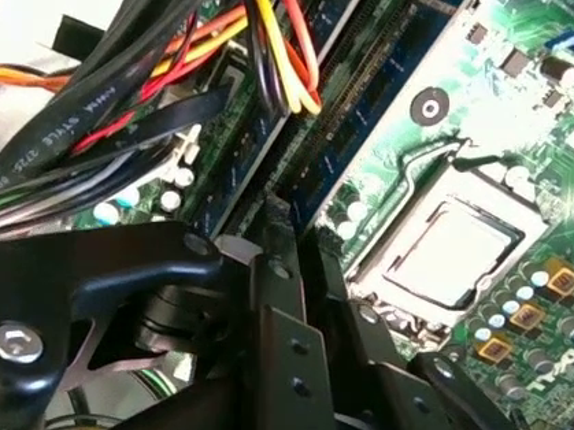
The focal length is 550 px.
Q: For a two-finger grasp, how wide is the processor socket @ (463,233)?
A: 5.5cm
